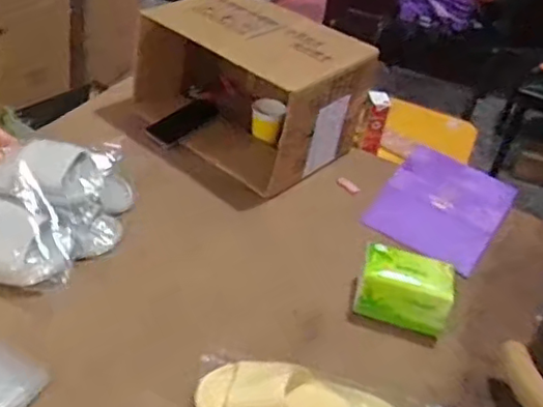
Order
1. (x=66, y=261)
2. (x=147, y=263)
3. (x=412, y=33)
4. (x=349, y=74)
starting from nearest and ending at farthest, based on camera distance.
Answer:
(x=66, y=261), (x=147, y=263), (x=349, y=74), (x=412, y=33)

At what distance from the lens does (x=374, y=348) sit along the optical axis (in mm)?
972

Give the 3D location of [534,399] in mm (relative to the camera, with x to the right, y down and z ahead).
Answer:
(321, 238, 864)

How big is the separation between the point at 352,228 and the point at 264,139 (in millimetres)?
246

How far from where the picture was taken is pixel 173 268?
1.010 metres

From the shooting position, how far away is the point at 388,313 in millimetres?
965

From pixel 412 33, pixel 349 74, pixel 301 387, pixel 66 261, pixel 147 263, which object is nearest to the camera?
pixel 301 387

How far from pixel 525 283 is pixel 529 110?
1.306 m

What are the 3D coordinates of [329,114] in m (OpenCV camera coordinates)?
(0.104, -0.165, 1.186)

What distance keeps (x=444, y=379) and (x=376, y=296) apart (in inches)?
5.56

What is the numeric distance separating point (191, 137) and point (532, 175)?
5.406 feet

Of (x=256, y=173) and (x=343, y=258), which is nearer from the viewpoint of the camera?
(x=343, y=258)

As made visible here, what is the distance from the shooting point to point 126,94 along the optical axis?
1.304m

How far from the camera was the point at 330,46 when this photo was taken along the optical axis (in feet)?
3.846

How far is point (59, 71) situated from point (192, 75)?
102.2 cm

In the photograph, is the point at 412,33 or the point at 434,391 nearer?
the point at 434,391

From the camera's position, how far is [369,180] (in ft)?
4.056

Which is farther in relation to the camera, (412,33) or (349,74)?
(412,33)

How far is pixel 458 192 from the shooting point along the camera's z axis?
117.1 centimetres

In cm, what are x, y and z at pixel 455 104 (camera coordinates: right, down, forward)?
(70.1, -38.8, 252.3)

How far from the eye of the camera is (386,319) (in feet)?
3.173

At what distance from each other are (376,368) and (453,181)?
0.393 metres

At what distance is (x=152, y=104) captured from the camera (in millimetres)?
1301
